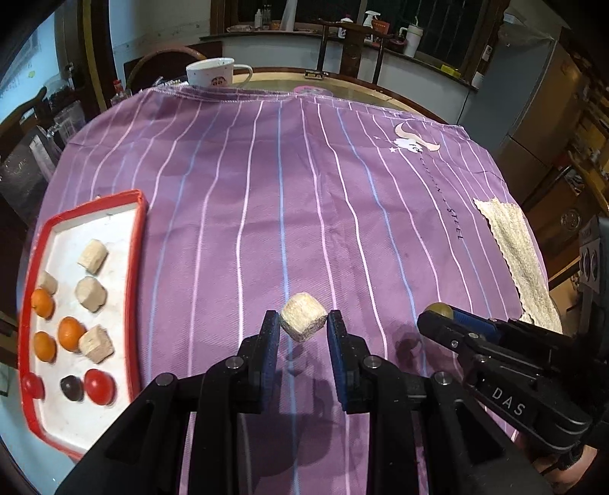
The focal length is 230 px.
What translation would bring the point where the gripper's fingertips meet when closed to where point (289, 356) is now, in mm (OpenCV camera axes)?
(-11, 49, 53)

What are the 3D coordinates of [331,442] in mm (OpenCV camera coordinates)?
(23, 153, 146)

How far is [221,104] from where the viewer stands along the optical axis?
0.386 meters

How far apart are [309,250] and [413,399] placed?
0.188 metres

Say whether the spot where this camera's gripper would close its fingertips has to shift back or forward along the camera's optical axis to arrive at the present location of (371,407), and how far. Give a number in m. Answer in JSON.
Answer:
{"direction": "back", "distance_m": 0.068}

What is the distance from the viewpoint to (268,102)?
0.403m

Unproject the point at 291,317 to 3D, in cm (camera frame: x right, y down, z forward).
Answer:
(-0.6, 3.0, 11.2)

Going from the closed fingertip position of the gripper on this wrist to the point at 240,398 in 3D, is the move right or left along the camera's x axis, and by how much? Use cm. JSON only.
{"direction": "left", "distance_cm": 2.0}

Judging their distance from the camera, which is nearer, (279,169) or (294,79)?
(279,169)

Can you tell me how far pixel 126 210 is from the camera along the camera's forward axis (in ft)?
0.773

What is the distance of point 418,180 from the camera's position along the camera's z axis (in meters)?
0.320

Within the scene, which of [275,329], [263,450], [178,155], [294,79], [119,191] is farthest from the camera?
[294,79]

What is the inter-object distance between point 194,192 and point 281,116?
0.222 meters

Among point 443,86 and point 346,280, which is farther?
point 443,86

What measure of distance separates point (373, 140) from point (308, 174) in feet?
0.581

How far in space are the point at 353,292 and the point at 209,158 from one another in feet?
0.874

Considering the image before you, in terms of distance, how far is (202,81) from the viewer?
12.93 inches

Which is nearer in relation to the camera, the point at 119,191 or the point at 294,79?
the point at 119,191

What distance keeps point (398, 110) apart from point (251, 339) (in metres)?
0.668

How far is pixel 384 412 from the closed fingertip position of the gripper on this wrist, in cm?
8.2

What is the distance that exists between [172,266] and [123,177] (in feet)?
0.615

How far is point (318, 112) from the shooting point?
402mm

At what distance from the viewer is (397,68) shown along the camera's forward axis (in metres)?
1.073

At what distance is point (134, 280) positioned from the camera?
18.2 cm

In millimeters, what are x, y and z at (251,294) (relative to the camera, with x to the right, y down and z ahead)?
(-47, 35, 208)

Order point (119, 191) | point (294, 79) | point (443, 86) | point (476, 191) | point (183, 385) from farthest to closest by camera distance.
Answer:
point (443, 86), point (294, 79), point (476, 191), point (119, 191), point (183, 385)

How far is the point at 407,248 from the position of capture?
0.842 feet
